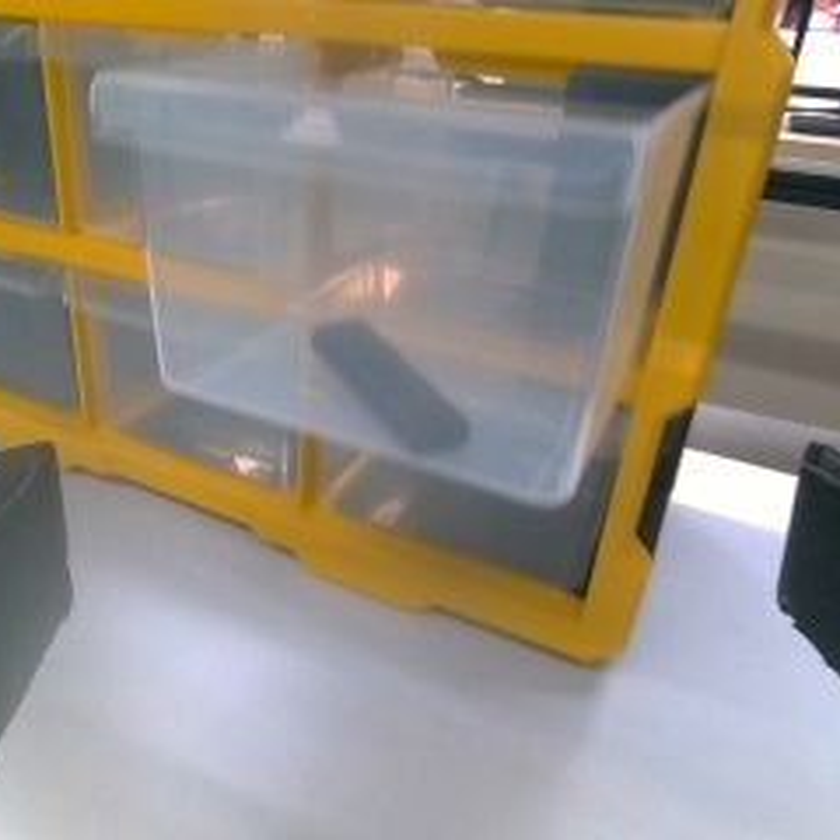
How much length does the small black bar at (390, 383) have? (Unit: cm) Just the number.
4.3
Tell me how wide the small black bar at (390, 383) is. (Unit: cm) Just the number.
1.5
